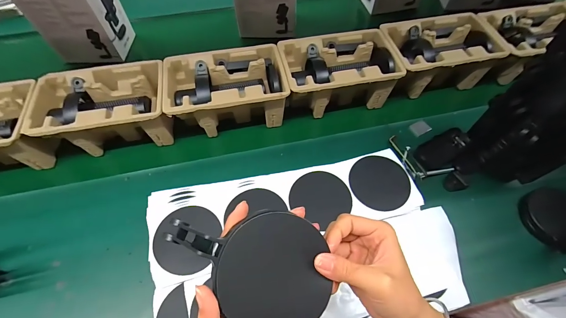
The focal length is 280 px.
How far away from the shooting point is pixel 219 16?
78.6cm

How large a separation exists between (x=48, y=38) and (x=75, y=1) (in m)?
0.135

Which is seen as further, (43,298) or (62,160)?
(62,160)

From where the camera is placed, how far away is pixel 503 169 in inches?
19.11

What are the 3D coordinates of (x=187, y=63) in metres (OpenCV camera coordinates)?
(-0.186, -0.186, 0.543)

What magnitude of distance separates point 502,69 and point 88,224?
877mm

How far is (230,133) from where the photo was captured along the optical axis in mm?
598

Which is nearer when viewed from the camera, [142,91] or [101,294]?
[101,294]

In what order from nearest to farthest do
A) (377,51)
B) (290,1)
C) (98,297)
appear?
(98,297) < (377,51) < (290,1)

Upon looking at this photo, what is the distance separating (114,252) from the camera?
1.500 ft

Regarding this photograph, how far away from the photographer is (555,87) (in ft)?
1.179

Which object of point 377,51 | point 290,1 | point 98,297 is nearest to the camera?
point 98,297

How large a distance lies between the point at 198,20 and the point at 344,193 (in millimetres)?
661

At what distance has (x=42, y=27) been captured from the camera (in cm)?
60.1

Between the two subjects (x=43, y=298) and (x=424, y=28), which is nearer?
(x=43, y=298)

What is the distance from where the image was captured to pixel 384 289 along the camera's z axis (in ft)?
0.722

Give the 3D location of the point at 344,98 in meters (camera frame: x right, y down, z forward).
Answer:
(0.132, -0.131, 0.600)

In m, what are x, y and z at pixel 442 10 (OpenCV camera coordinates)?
(0.470, -0.439, 0.821)

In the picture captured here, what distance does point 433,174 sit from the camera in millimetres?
506

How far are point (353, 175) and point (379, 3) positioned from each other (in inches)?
22.68

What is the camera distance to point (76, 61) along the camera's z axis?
2.237ft

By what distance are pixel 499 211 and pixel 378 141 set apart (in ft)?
0.817

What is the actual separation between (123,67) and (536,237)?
0.792 metres
